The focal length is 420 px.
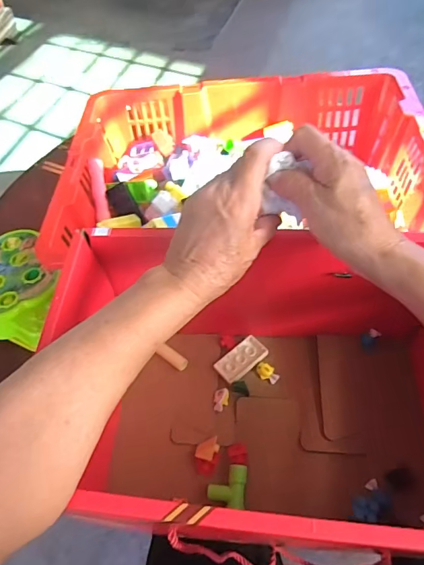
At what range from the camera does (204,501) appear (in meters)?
0.434

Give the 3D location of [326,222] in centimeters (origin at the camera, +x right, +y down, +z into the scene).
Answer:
(8.0, -4.2, 29.4)

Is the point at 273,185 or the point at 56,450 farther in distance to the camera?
the point at 273,185

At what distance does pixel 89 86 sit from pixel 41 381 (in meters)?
2.538

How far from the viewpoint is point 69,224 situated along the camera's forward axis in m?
0.517

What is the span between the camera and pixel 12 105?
2.348 meters

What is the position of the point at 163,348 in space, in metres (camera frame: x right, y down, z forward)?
(-0.061, 0.083, 0.525)

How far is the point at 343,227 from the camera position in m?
0.287

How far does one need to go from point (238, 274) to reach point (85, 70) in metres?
2.696

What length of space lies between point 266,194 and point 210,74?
2458 millimetres

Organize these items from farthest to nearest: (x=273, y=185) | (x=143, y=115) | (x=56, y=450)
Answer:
(x=143, y=115) > (x=273, y=185) > (x=56, y=450)

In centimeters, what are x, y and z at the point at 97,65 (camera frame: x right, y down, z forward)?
(-70.0, -133.1, 256.4)

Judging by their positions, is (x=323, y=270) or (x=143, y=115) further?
(x=143, y=115)

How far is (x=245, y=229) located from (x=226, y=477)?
282mm

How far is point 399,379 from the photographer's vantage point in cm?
49.7

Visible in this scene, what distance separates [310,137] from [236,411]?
318 millimetres

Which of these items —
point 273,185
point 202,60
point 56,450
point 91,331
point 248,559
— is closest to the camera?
point 56,450

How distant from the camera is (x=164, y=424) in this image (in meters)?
0.491

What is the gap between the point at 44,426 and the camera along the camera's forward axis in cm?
24.1

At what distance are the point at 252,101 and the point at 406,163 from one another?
259 millimetres

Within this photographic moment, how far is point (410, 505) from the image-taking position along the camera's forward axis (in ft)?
1.387

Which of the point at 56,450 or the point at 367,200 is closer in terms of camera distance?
the point at 56,450

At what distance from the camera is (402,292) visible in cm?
27.5
